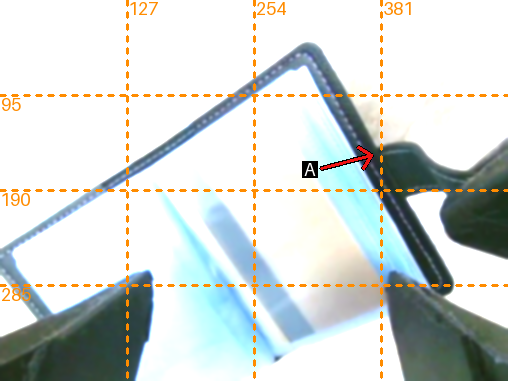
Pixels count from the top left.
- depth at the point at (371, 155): 139 mm.
